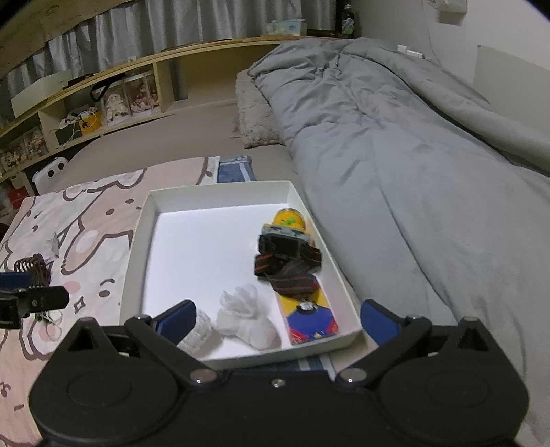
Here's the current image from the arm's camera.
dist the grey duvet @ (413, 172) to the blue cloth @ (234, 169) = 15.9 inches
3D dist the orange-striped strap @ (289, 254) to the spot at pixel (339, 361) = 6.3 inches
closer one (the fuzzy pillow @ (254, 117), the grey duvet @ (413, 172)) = The grey duvet
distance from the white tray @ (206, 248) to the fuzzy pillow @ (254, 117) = 19.6 inches
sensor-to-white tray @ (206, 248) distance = 15.8 inches
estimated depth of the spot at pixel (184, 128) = 33.6 inches
